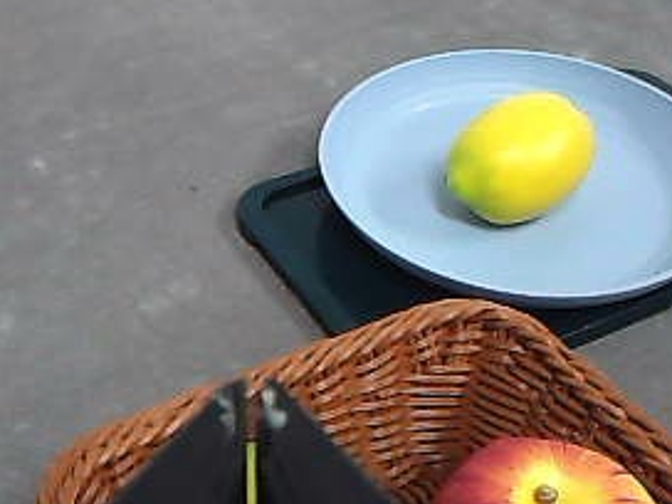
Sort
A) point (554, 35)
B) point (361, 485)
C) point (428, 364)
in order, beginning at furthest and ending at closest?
point (554, 35), point (428, 364), point (361, 485)

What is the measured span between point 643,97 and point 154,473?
0.556 meters

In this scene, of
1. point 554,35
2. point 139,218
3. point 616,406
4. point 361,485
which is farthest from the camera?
point 554,35

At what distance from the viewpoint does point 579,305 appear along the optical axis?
50.6 centimetres

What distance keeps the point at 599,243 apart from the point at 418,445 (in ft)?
0.556

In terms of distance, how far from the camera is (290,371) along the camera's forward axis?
0.398m

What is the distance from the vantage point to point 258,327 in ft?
1.663

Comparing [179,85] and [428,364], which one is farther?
[179,85]

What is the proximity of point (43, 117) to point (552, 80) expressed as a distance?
29.2cm

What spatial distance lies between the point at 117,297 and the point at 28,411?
0.076m

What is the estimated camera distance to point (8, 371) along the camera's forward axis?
482 millimetres

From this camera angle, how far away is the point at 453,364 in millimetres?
429

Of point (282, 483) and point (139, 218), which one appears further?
point (139, 218)

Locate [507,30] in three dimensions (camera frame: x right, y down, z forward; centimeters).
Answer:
(10.9, -14.1, 71.8)

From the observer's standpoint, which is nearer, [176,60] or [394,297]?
[394,297]

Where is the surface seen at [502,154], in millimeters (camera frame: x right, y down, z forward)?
(76, -45, 518)

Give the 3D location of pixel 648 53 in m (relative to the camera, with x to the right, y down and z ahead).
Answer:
(0.190, -0.122, 0.698)

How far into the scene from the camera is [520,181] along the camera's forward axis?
1.706 ft

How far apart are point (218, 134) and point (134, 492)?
0.531 meters

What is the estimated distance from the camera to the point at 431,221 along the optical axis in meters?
0.560

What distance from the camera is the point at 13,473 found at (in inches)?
17.37

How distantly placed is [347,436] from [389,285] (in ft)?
0.397

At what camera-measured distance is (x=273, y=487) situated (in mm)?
105
